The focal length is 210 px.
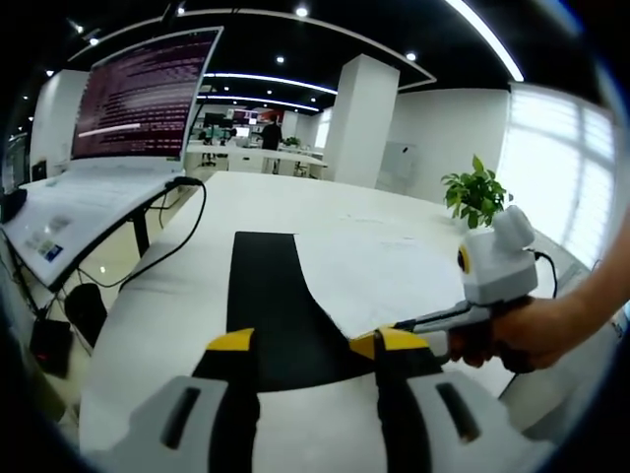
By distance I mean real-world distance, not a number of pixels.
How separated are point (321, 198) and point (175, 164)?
0.580m

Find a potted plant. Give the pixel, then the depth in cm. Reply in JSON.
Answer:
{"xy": [474, 192], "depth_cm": 75.5}

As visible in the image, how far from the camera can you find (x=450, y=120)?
236.3 cm

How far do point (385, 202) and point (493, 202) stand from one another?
553mm

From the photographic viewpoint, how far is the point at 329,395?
0.481 feet

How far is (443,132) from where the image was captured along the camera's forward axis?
2517 millimetres

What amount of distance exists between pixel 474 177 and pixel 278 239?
3.132ft

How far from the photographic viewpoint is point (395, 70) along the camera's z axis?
7.609 ft

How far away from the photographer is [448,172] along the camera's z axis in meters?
2.503

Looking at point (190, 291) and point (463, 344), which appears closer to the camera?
point (463, 344)

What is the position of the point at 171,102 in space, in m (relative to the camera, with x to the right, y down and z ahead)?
(-0.209, -0.191, 0.195)

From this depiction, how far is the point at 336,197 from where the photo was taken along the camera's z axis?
83.8 centimetres

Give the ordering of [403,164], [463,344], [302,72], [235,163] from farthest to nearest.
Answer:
[302,72]
[403,164]
[235,163]
[463,344]

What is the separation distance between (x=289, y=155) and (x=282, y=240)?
268.2cm

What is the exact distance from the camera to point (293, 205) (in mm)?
624

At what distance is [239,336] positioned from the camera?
3.59 inches

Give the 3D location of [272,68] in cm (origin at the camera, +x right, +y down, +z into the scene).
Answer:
(-106.6, -397.7, 364.4)

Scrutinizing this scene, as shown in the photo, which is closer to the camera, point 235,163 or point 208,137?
point 235,163
